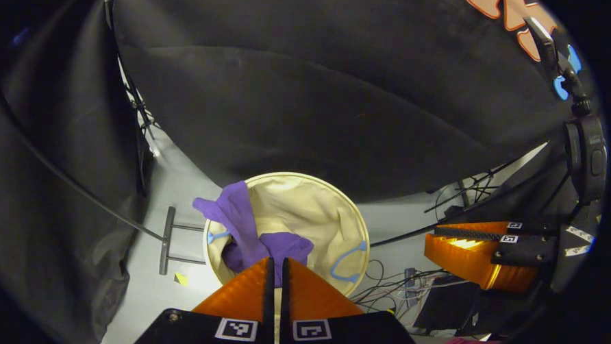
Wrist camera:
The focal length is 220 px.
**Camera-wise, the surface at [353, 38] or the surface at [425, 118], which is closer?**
The surface at [353, 38], it seems.

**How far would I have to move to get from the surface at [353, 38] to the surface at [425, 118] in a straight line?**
I get 10.8 in.

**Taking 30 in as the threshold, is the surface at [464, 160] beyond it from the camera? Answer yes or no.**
no

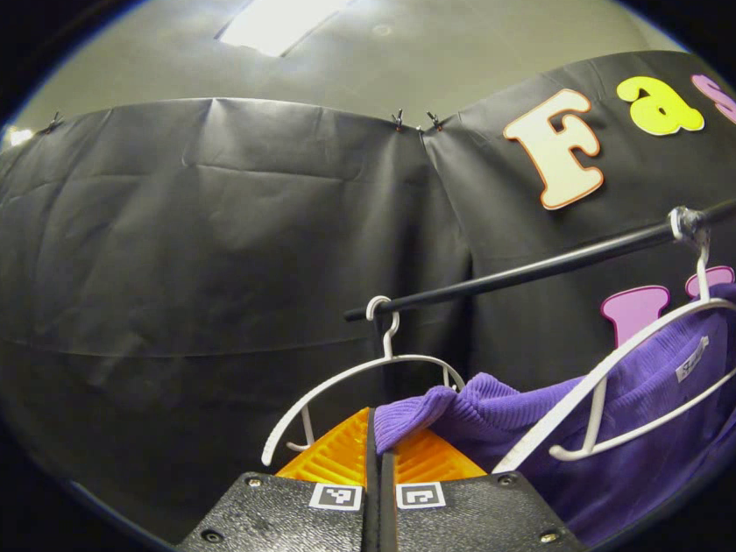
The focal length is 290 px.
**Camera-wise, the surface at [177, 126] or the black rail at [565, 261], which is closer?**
The black rail at [565, 261], it seems.

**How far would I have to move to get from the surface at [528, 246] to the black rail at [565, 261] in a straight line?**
I get 16.0 in.

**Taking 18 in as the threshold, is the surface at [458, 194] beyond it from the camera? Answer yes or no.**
yes

